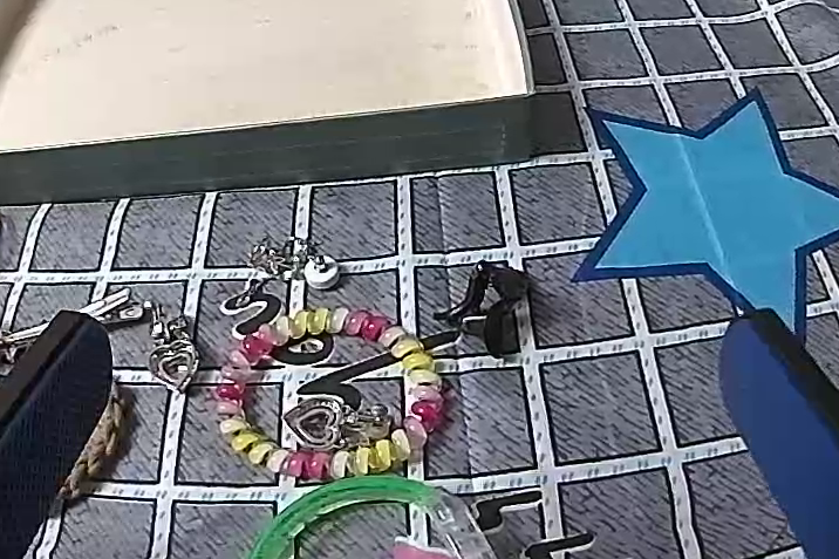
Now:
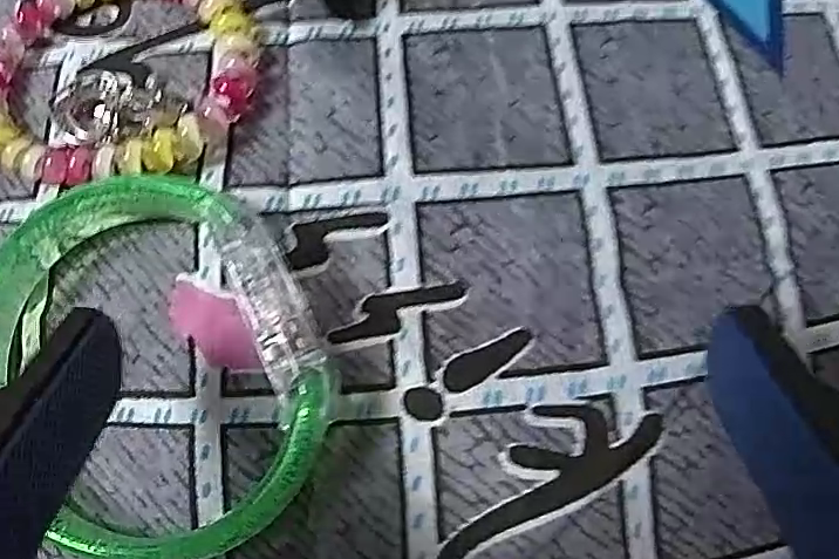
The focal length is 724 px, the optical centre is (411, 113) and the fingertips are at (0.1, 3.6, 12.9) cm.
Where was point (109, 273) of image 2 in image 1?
[343, 538]
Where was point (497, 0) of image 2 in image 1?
[603, 334]
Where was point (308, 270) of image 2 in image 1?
[489, 530]
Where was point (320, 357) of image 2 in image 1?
out of view
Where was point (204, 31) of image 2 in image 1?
[395, 363]
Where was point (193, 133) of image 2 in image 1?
[404, 443]
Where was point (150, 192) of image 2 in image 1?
[376, 486]
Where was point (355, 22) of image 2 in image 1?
[505, 357]
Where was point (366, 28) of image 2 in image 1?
[513, 361]
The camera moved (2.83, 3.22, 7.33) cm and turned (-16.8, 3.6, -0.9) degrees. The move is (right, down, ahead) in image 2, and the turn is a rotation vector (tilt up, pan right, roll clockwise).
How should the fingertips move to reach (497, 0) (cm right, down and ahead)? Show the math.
Same point in image 1: (603, 334)
Lens distortion: too large to triangulate
Estimated depth ≈ 17.0 cm
Right of the camera = (x - centre x) * depth / focal length = (497 - 411) * 17.0 / 724 = 2.0 cm
Down from the camera = (y - centre y) * depth / focal length = (0 - 113) * 17.0 / 724 = -2.7 cm
Offset = (right, down, depth) - fingertips = (2.0, -2.7, 17.0) - (0.1, 3.6, 12.9) = (1.9, -6.3, 4.1) cm
Between the fingers? no
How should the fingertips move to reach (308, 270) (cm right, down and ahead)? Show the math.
Same point in image 1: (489, 530)
Lens distortion: too large to triangulate
Estimated depth ≈ 13.7 cm
Right of the camera = (x - centre x) * depth / focal length = (308 - 411) * 13.7 / 724 = -1.9 cm
Down from the camera = (y - centre y) * depth / focal length = (270 - 113) * 13.7 / 724 = 3.0 cm
Offset = (right, down, depth) - fingertips = (-1.9, 3.0, 13.7) - (0.1, 3.6, 12.9) = (-2.0, -0.6, 0.8) cm
Between the fingers? maybe
